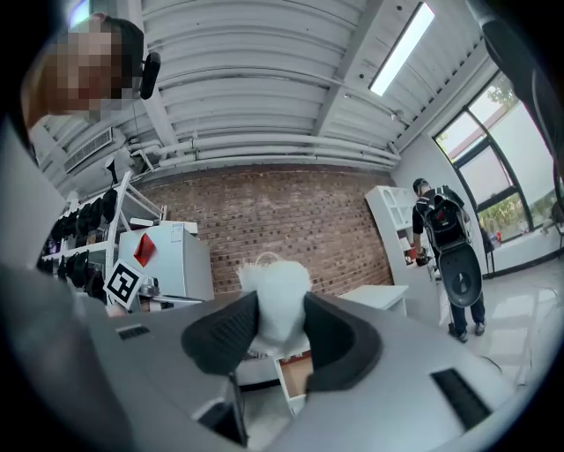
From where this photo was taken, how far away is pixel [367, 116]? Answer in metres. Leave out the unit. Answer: 1.49
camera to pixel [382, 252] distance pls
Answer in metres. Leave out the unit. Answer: 1.62
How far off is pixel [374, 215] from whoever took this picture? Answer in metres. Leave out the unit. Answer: 1.69
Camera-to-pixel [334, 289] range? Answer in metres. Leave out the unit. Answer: 1.32
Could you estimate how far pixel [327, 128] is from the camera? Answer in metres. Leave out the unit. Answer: 1.48
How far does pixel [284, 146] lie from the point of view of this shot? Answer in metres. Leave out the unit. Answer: 1.50
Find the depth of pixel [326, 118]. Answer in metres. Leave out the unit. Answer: 1.33
